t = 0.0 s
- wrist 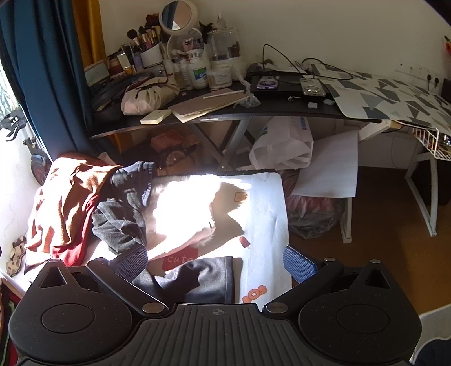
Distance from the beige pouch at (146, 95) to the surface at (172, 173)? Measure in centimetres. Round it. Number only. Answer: 46
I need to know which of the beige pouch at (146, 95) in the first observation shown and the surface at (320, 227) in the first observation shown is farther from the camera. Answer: surface at (320, 227) in the first observation shown
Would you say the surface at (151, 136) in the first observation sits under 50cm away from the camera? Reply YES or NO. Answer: NO
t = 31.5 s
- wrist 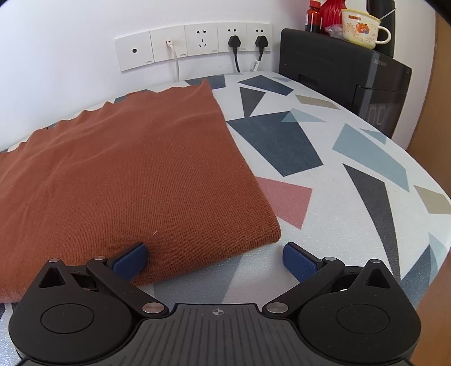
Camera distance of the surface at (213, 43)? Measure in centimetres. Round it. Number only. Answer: 45
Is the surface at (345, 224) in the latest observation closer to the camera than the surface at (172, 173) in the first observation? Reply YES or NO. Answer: YES
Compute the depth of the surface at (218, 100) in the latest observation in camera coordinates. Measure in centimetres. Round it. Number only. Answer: 37
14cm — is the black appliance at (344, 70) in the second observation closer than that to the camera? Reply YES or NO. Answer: NO
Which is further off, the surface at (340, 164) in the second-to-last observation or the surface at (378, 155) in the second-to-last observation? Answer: surface at (378, 155) in the second-to-last observation
